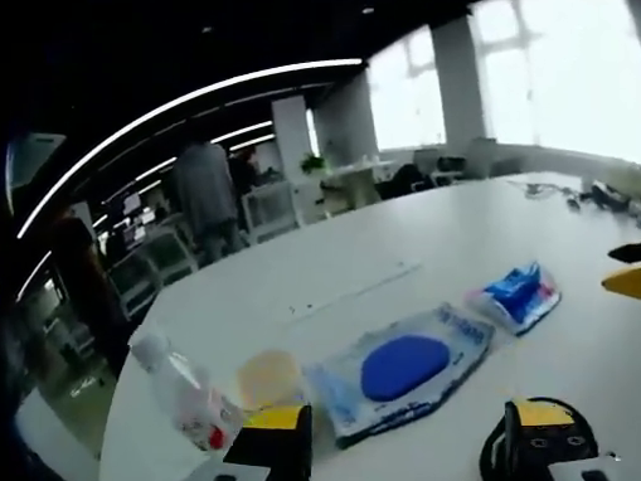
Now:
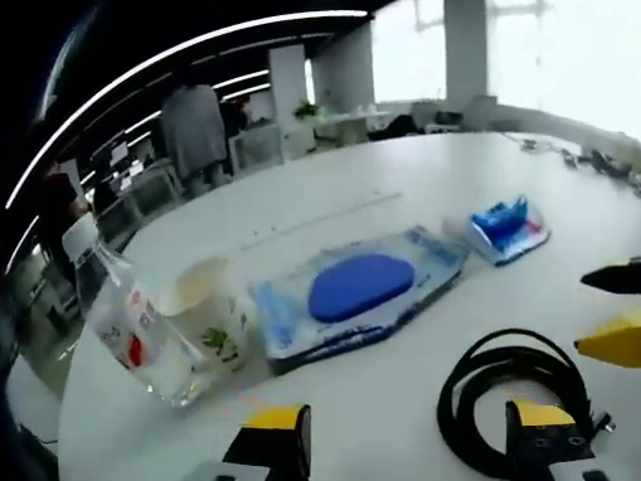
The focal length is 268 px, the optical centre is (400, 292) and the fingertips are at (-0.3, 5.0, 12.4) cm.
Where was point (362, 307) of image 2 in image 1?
[409, 387]
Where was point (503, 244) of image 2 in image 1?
[520, 314]
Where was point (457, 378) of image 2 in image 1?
[495, 437]
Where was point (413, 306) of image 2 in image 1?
[453, 383]
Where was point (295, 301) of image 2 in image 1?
[349, 383]
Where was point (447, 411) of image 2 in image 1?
[488, 464]
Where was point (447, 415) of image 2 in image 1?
[488, 468]
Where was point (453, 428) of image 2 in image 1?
[493, 478]
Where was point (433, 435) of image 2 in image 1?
out of view
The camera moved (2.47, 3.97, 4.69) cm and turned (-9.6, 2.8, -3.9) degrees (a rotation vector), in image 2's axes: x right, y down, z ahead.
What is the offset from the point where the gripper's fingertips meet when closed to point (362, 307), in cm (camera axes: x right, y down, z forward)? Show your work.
Match in image 1: (409, 387)
Lens distortion: too large to triangulate
Estimated depth: about 23.5 cm
Right of the camera = (x - centre x) * depth / focal length = (362 - 400) * 23.5 / 268 = -3.3 cm
Down from the camera = (y - centre y) * depth / focal length = (307 - 292) * 23.5 / 268 = 1.3 cm
Offset = (right, down, depth) - fingertips = (-3.3, 1.3, 23.5) - (-0.3, 5.0, 12.4) = (-3.0, -3.7, 11.1) cm
If I closed now, would that point be between the fingertips? no
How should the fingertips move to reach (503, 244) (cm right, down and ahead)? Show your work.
Match in image 1: (520, 314)
Lens distortion: too large to triangulate
Estimated depth: about 30.6 cm
Right of the camera: about 12.5 cm
Down from the camera: about -5.9 cm
Offset = (right, down, depth) - fingertips = (12.5, -5.9, 30.6) - (-0.3, 5.0, 12.4) = (12.8, -10.9, 18.2) cm
If I closed now, would that point be between the fingertips? no
